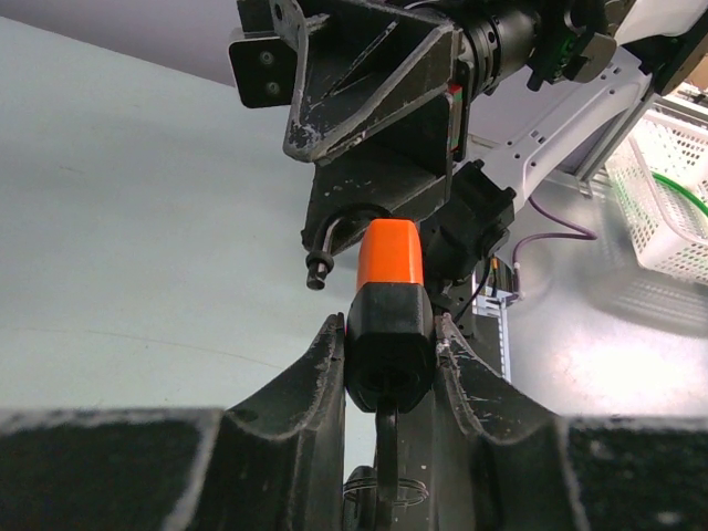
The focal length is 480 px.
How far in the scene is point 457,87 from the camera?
0.675ft

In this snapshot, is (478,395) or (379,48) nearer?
(478,395)

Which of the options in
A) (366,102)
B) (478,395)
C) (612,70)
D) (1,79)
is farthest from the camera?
(1,79)

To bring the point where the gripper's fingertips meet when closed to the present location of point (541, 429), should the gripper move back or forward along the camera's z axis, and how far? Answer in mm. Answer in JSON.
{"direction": "back", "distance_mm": 116}

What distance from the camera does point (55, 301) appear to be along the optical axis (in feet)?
1.550

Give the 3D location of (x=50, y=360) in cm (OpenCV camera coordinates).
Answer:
(-26.2, 8.2, 43.8)

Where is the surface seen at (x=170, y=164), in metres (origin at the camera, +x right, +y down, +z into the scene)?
(-0.224, -0.125, 0.612)

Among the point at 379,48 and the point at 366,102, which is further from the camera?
the point at 379,48

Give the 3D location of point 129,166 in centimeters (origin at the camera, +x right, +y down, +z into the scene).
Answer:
(-26.5, -11.8, 59.5)

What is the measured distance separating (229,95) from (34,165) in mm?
271

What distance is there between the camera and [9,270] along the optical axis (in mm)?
481

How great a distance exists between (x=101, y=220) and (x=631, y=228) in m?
0.736

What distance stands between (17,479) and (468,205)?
0.478 m

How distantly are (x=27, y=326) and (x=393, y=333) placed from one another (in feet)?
1.485

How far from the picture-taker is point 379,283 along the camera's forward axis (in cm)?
12.5

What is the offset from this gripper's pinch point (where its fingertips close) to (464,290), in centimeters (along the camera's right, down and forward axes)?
(12.1, 1.1, 42.2)

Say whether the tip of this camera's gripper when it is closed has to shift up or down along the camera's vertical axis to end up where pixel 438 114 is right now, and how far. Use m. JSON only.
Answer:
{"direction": "up", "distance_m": 0.086}

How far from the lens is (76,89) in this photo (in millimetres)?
656

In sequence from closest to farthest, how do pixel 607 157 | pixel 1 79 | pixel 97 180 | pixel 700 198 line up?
pixel 97 180, pixel 1 79, pixel 607 157, pixel 700 198

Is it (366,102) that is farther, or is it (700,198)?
(700,198)

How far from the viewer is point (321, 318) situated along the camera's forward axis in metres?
0.522

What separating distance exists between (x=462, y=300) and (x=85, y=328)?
0.393 m

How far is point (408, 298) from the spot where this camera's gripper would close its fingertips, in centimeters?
2.9

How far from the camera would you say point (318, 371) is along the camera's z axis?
3.78 inches

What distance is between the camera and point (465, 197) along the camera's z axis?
48.5 cm

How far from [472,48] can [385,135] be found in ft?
0.206

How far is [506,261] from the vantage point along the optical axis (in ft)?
2.075
